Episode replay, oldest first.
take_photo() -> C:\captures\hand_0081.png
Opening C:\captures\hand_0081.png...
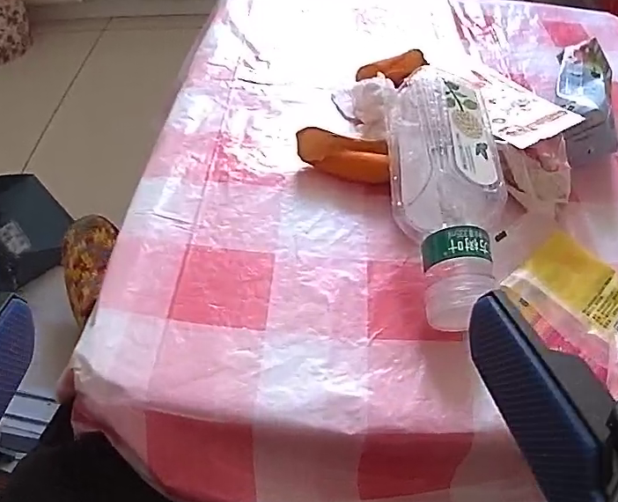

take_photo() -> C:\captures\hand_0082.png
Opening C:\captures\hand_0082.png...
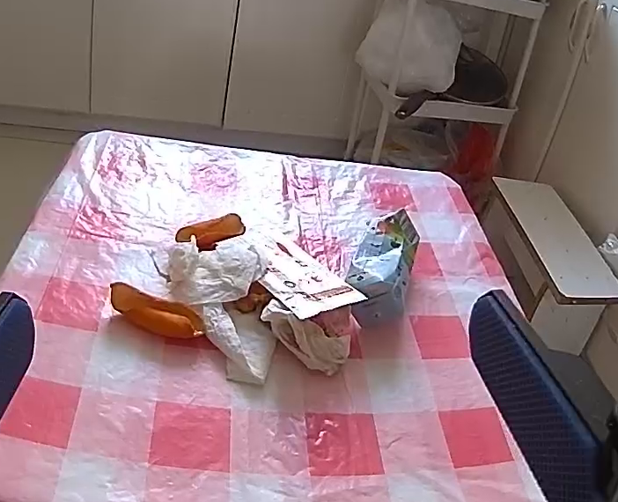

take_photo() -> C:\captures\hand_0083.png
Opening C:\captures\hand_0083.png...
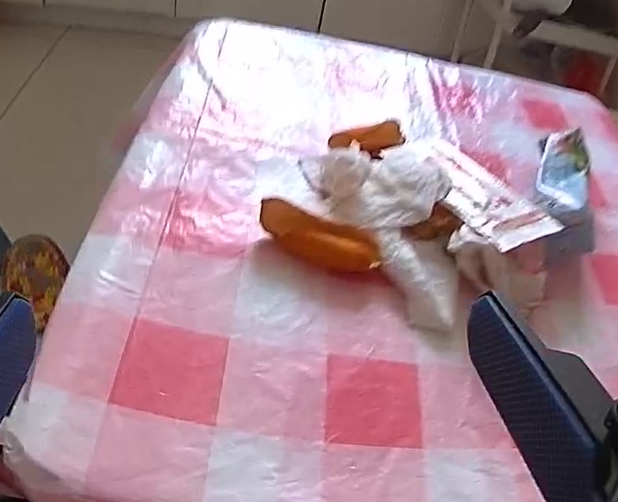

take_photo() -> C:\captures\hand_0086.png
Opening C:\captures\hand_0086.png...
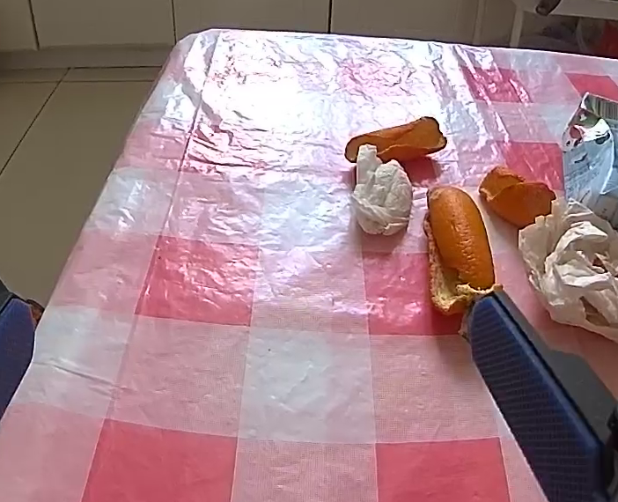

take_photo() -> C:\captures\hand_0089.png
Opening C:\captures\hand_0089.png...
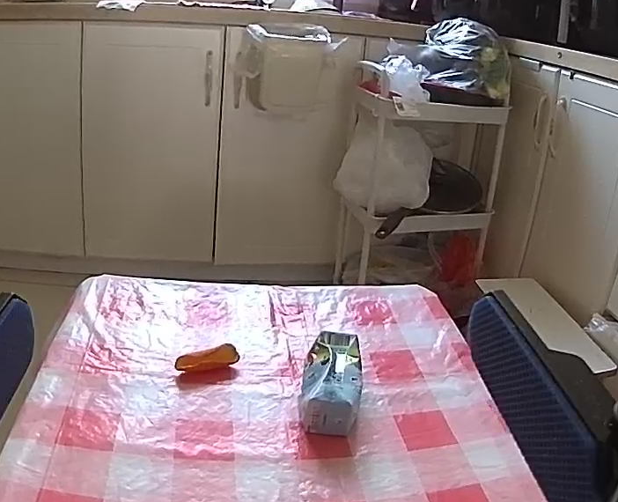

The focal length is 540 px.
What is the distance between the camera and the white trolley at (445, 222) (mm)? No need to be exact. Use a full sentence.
Along the camera's viewing axis, the white trolley at (445, 222) is 1326 mm out.

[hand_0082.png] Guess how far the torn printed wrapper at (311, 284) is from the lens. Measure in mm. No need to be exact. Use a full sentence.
The camera is separated from the torn printed wrapper at (311, 284) by 464 mm.

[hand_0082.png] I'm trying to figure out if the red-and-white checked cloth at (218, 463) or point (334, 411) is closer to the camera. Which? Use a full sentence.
Of the red-and-white checked cloth at (218, 463) and point (334, 411), the camera is closer to the red-and-white checked cloth at (218, 463).

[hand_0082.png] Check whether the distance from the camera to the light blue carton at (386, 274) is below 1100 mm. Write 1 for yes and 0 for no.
1

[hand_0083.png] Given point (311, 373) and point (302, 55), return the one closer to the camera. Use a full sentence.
Between point (311, 373) and point (302, 55), the one more in the foreground is point (311, 373).

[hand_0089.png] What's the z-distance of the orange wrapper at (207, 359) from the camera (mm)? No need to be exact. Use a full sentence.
In camera coordinates, the orange wrapper at (207, 359) has a depth of 579 mm.

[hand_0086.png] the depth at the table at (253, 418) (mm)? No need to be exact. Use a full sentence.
The table at (253, 418) sits 217 mm from the camera.

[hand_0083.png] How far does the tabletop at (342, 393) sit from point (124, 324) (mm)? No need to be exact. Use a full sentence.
Point (124, 324) and the tabletop at (342, 393) sit about 125 mm from each other.

